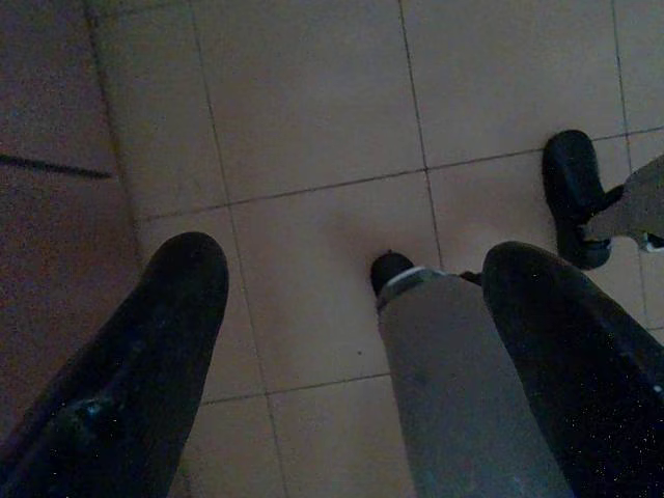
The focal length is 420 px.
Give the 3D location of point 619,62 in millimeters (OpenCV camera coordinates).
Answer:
(391, -258, 570)

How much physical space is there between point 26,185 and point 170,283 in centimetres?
40.9

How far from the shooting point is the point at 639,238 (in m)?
0.42

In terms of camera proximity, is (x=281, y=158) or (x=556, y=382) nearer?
(x=556, y=382)

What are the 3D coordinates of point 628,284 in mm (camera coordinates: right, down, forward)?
(425, 51, 603)

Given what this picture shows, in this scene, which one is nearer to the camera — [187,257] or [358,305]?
[187,257]

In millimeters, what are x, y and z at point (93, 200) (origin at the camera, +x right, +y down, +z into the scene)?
(-293, -59, 499)

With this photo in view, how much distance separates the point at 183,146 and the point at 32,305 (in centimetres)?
30.7

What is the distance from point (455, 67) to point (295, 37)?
8.94 inches

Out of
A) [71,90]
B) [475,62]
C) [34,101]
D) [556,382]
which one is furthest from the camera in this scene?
[475,62]

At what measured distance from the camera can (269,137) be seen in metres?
0.59

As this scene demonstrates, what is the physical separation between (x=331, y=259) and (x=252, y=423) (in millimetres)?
281

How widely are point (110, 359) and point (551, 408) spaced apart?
7.5 centimetres

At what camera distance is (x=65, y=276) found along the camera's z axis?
415 mm

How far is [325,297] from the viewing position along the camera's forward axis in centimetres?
61.2

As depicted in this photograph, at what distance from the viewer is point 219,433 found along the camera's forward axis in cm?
63.9

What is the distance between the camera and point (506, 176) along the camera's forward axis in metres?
0.59

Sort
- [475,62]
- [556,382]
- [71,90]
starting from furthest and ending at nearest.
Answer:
[475,62] > [71,90] > [556,382]

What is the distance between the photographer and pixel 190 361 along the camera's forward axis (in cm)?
7.5

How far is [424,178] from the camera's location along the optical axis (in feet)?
1.94

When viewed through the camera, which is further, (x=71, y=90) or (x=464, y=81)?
(x=464, y=81)

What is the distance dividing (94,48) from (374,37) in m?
0.38

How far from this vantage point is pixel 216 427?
639mm
